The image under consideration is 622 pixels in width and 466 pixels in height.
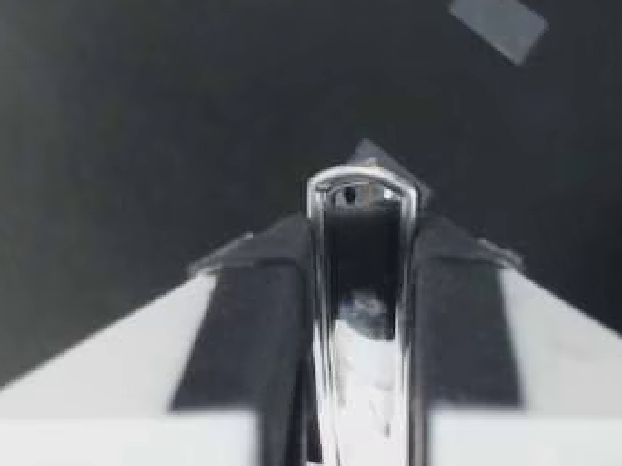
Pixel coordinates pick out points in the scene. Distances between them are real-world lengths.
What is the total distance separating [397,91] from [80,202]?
87 mm

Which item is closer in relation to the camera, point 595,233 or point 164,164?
point 595,233

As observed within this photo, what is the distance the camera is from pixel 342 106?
24.0cm

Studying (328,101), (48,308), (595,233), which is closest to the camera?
(595,233)

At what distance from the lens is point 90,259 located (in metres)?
0.275

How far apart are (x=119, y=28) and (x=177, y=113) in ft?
0.091

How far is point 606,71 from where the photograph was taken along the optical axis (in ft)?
0.689

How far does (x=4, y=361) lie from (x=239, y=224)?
7.8cm

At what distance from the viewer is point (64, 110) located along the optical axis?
0.281m

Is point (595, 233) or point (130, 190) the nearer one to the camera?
point (595, 233)

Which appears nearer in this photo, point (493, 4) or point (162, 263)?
point (493, 4)

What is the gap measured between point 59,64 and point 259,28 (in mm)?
58

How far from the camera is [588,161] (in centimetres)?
21.1

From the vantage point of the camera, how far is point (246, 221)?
0.251m

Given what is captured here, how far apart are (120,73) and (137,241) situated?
4.0 cm

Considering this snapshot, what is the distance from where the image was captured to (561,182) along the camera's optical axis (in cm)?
21.4

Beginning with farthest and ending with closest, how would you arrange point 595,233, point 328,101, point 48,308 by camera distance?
point 48,308
point 328,101
point 595,233

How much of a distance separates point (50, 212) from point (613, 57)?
0.464 ft

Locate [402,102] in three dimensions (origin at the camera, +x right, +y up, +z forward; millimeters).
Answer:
(18, 26, 232)

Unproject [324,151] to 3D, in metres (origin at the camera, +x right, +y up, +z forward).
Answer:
(0.003, 0.017, 0.242)

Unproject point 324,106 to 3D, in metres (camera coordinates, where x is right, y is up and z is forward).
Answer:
(0.003, 0.026, 0.242)

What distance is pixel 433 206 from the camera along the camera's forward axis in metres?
0.227

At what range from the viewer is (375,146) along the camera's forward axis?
0.772 feet
